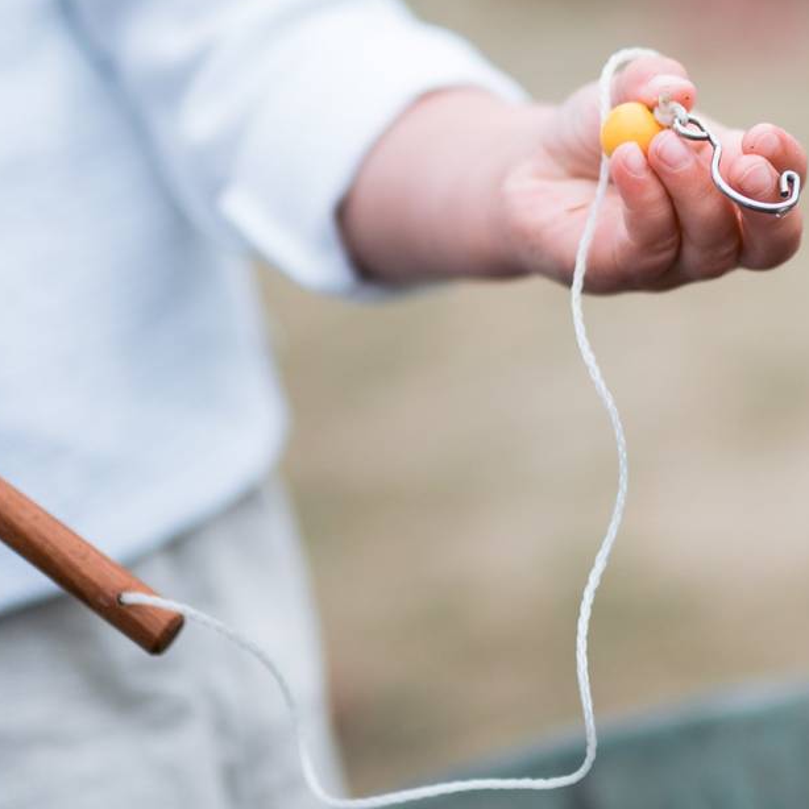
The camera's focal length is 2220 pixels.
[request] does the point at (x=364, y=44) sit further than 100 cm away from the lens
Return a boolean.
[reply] False
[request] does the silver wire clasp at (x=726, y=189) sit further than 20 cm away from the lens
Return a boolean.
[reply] True
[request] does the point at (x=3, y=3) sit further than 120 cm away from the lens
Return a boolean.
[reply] False
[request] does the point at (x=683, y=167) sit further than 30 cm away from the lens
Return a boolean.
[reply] True
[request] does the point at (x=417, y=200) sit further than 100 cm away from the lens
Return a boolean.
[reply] False
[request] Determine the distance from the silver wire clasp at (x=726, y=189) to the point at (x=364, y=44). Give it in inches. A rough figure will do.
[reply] 7
